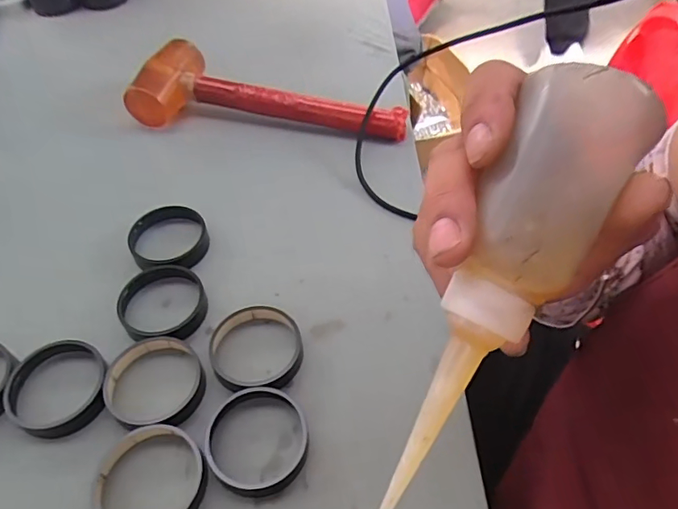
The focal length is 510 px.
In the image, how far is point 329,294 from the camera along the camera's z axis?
1.403 ft

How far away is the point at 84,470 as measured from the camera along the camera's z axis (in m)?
0.336

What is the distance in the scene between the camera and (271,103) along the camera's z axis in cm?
55.9

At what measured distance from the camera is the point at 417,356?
1.254ft

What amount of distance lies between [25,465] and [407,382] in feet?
0.877

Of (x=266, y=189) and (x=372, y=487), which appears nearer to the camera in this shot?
(x=372, y=487)

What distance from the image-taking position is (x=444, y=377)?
6.90 inches

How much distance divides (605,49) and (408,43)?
1248 millimetres

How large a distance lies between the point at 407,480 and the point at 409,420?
184 mm

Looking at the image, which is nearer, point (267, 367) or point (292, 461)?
point (292, 461)

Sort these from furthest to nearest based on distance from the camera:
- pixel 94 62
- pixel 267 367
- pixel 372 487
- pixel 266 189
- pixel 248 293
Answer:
1. pixel 94 62
2. pixel 266 189
3. pixel 248 293
4. pixel 267 367
5. pixel 372 487

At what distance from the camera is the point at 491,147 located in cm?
16.6

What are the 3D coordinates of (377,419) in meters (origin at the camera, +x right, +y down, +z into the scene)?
(0.027, 0.116, 0.357)

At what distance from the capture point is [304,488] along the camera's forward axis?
33.4 cm

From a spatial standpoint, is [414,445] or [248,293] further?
[248,293]

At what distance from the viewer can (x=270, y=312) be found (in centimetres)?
41.4

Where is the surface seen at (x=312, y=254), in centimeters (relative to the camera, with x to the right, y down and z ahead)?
(-2.4, 0.0, 45.6)

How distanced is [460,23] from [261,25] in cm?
136.5

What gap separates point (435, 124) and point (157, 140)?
3.652ft

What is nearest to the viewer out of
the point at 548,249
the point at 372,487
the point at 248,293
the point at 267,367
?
the point at 548,249

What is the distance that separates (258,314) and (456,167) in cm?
27.4

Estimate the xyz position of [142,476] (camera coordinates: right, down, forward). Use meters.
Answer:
(-0.132, 0.149, 0.340)

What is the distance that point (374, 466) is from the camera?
33.6 cm
